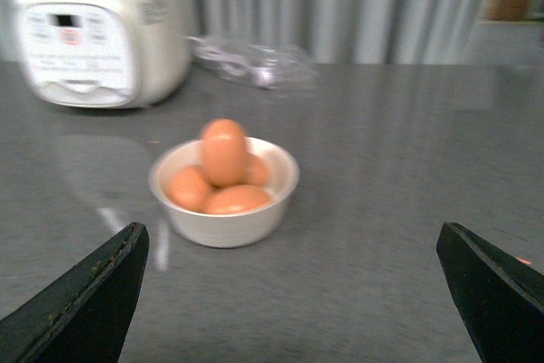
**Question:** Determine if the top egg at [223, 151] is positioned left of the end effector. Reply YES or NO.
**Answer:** YES

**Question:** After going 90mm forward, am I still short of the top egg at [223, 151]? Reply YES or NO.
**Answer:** YES

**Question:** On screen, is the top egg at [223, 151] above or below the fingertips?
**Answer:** Above

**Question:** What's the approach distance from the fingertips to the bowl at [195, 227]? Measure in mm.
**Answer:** 131mm

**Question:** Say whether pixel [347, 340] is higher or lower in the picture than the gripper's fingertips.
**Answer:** Lower

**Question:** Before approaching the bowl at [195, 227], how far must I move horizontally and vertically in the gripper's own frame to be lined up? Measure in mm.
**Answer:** Left: 56mm, down: 116mm

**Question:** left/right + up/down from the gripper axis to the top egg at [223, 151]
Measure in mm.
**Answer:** Left: 36mm, down: 73mm

